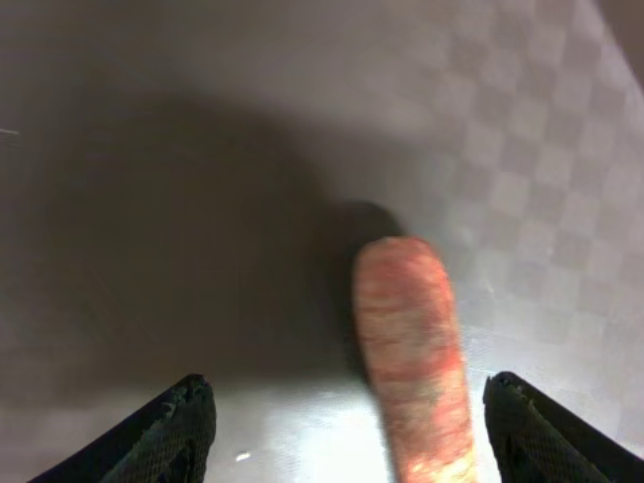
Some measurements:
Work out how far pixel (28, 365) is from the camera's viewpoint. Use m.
Estimated at 0.13 meters.
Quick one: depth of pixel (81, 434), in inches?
Pixel (81, 434) sits about 5 inches away.
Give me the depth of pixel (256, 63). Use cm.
Close to 13 centimeters.
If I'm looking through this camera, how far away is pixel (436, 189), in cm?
Depth: 13 centimeters.
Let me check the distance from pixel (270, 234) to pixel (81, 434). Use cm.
About 8 centimeters apart.
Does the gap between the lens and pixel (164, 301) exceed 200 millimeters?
No.
